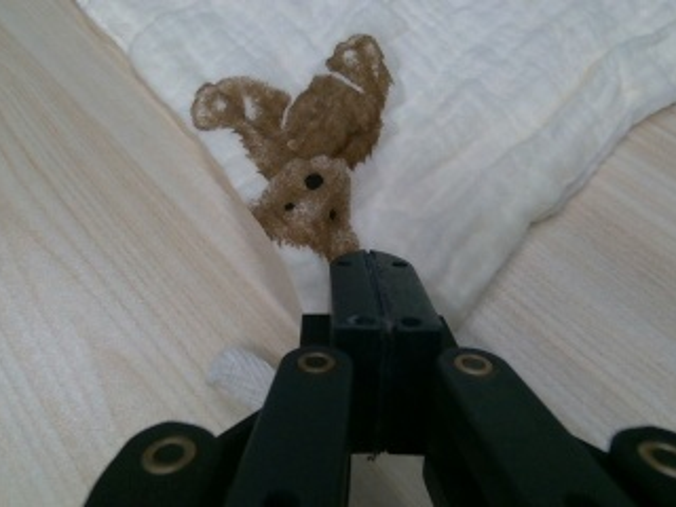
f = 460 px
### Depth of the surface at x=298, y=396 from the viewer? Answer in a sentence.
The surface at x=298, y=396 is at a depth of 0.062 meters.

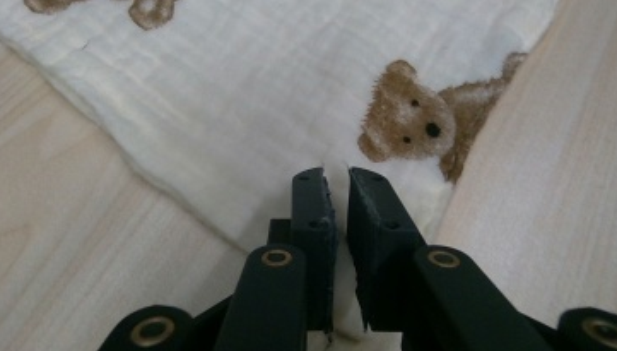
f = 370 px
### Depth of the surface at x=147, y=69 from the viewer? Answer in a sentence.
The surface at x=147, y=69 is at a depth of 0.132 meters.

